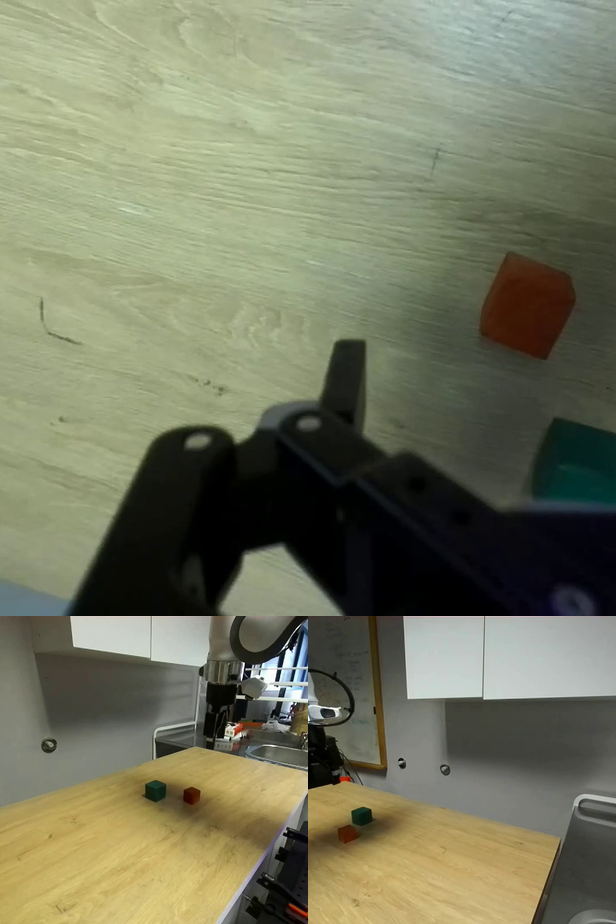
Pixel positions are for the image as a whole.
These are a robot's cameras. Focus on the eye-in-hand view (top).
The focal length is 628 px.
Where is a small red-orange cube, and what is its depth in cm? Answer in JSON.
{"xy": [528, 306], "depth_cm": 33.7}
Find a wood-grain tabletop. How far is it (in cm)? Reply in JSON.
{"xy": [133, 196], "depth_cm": 38.4}
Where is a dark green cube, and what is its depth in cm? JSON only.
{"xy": [591, 464], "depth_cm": 35.6}
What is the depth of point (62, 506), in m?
0.498
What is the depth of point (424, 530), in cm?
8.2
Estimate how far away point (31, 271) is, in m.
0.417
